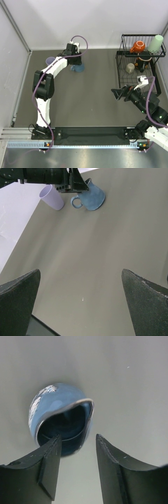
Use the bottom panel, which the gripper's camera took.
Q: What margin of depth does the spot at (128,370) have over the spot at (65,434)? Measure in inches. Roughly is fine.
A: The spot at (128,370) is farther by 2 in.
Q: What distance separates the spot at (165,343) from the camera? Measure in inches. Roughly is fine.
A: Maybe 9 in.
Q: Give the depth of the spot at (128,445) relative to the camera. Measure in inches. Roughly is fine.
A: 10 in from the camera.
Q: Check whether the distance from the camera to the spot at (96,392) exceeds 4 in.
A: yes
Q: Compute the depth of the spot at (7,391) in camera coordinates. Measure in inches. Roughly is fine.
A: Maybe 8 in.
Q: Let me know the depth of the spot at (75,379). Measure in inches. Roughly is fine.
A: Its depth is about 8 in.
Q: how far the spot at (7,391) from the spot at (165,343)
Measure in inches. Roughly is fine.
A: roughly 11 in
